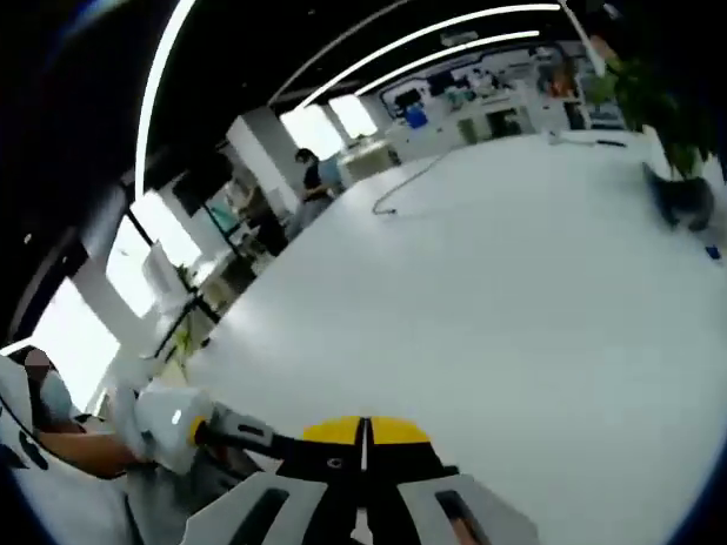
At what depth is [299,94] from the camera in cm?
383.1

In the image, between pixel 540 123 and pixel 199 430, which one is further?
pixel 540 123

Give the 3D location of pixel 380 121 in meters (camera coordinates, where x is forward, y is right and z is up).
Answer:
(4.652, 0.365, 3.274)

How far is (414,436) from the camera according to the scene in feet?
0.239

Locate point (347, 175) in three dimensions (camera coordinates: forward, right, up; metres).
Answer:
(3.034, -0.201, 1.253)

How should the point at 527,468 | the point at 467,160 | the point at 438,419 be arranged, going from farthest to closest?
the point at 467,160
the point at 438,419
the point at 527,468

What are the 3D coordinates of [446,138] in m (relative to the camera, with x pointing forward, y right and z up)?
(2.196, 0.842, 1.403)

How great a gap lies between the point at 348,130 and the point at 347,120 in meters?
0.301

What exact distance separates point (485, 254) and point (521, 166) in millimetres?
403

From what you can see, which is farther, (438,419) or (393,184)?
(393,184)

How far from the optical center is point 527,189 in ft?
1.392

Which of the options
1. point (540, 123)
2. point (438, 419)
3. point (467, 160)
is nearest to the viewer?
point (438, 419)

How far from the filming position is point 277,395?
1.042 feet

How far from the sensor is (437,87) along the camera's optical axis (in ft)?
10.255

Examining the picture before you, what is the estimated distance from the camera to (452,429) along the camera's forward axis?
17.8cm

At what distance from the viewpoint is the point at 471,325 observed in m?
0.259

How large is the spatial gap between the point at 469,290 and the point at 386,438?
26.8 centimetres

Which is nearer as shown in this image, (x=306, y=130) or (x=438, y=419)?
(x=438, y=419)

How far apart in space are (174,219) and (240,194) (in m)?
2.071

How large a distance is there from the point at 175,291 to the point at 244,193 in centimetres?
193.5

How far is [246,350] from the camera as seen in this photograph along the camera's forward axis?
46.9 centimetres

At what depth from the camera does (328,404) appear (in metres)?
0.265

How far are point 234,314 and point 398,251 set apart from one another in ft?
1.737
